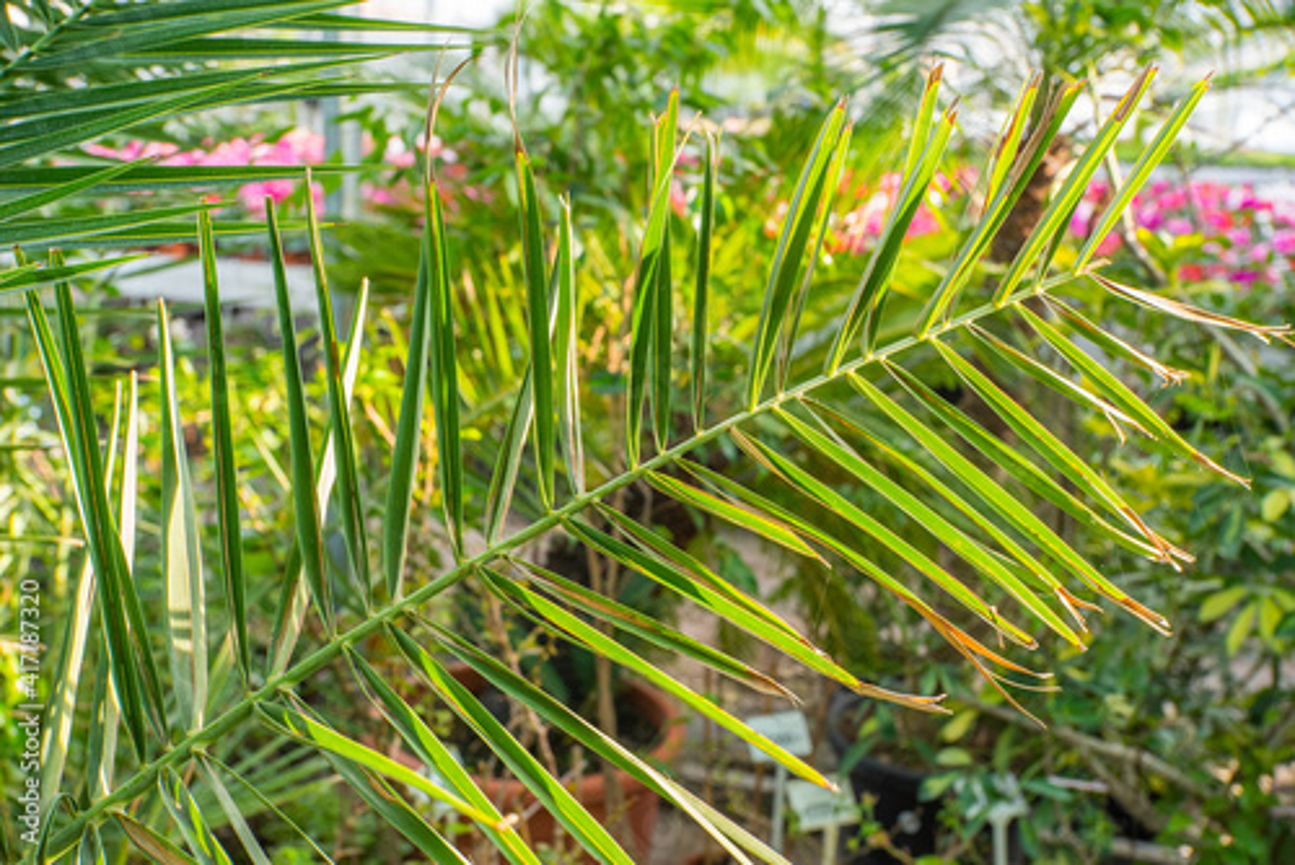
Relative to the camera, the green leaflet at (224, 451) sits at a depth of 0.742 meters.
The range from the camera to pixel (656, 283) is 0.808 meters.
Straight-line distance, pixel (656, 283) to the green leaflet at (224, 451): 0.256 meters.
